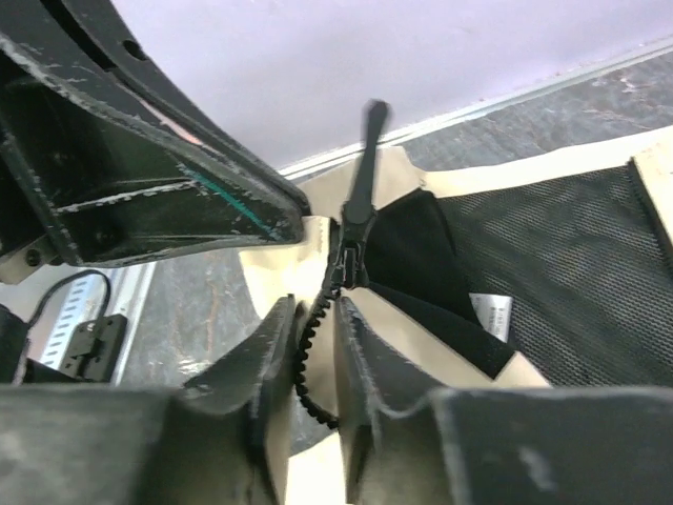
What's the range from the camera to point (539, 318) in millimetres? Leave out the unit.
288
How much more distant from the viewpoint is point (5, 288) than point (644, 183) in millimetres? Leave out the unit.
290
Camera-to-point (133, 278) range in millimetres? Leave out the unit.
486
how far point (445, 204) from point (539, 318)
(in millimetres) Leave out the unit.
123
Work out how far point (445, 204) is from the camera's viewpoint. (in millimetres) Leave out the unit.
372
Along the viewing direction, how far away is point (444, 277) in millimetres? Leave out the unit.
316
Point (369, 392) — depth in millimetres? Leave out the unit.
72
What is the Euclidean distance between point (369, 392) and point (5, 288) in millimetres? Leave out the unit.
677
